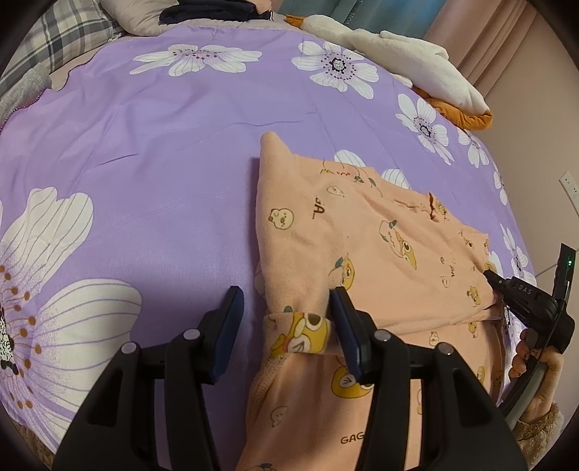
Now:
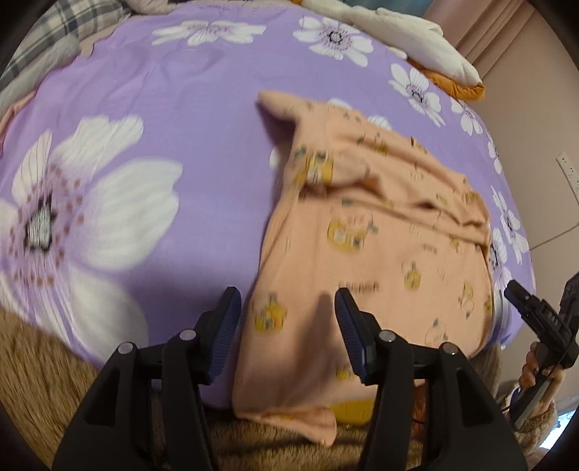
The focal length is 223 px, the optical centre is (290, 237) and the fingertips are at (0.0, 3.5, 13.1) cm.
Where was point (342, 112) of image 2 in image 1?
[353, 173]
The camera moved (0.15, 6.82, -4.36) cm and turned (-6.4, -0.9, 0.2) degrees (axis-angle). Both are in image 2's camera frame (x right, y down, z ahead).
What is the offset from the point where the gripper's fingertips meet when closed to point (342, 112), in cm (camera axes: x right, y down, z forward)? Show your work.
Match in image 1: (353, 173)
Lens distortion: too large to triangulate
Estimated depth ~ 23.9 cm
Right of the camera ~ 6.5 cm
Down from the camera ~ -15.4 cm
Offset = (right, down, depth) - fingertips = (6.5, -15.4, 23.9) - (0.0, 3.5, 13.1) = (6.5, -18.9, 10.8) cm
Is that point where the fingertips would close? no
